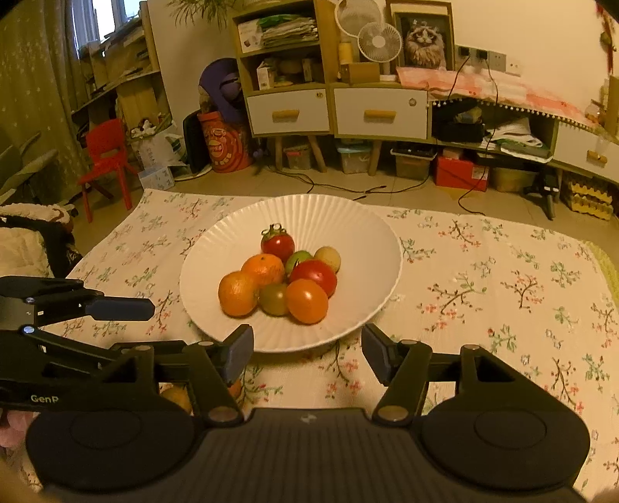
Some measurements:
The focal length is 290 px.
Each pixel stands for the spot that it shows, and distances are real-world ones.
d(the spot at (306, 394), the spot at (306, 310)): 64 mm
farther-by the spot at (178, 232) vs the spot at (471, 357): 328 mm
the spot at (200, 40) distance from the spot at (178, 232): 1498 mm
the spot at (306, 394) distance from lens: 200 mm
